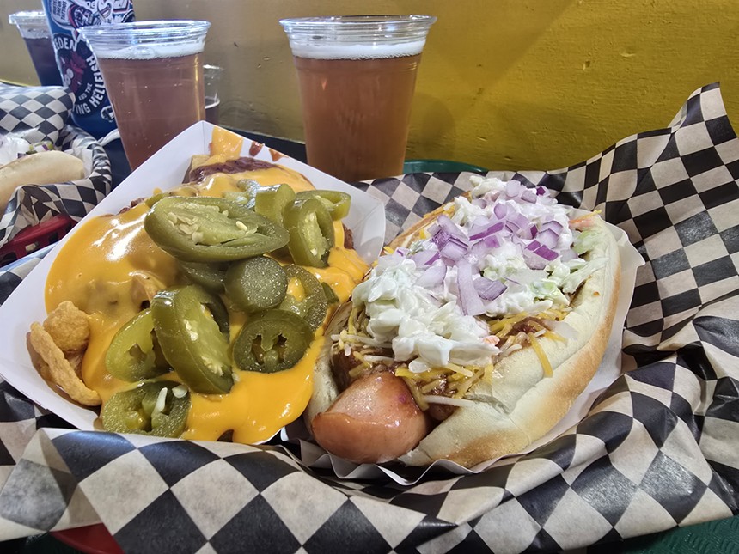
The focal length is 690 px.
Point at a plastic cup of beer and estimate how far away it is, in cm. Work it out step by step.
Pixel: (357, 89)
Edge pixels: (354, 180), (359, 15)
Span in the image = sqrt((359 - 354)**2 + (180 - 15)**2) = 165 px
Physical span ~ 8.6 cm
Distance from the camera = focal length * physical span / span in the image = 690 * 8.6 / 165 = 36.0 cm
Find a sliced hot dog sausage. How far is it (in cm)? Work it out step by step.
Pixel: (372, 420)
Edge pixels: (314, 435), (419, 409)
Span in the image = sqrt((419 - 314)**2 + (435 - 409)**2) = 108 px
Physical span ~ 3.5 cm
Distance from the camera = focal length * physical span / span in the image = 690 * 3.5 / 108 = 22.4 cm
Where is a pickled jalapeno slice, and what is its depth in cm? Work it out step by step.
Pixel: (210, 230)
Edge pixels: (143, 222), (288, 239)
Span in the image = sqrt((288 - 143)**2 + (239 - 222)**2) = 146 px
Physical span ~ 5.3 cm
Distance from the camera = focal length * physical span / span in the image = 690 * 5.3 / 146 = 25.0 cm
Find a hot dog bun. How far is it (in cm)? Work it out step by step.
Pixel: (509, 379)
Edge pixels: (329, 451), (613, 317)
Span in the image = sqrt((613 - 329)**2 + (451 - 317)**2) = 314 px
Physical span ~ 11.2 cm
Distance from the camera = focal length * physical span / span in the image = 690 * 11.2 / 314 = 24.6 cm
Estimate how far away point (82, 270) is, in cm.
25.6
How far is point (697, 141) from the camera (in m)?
0.308
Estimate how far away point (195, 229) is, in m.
0.247
